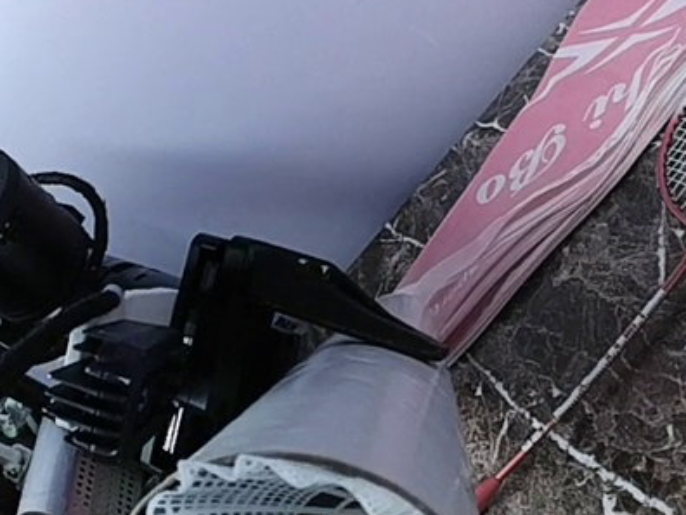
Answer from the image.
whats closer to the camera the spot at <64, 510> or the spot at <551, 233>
the spot at <551, 233>
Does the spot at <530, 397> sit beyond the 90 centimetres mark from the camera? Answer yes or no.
no
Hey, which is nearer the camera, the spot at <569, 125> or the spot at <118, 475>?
the spot at <569, 125>
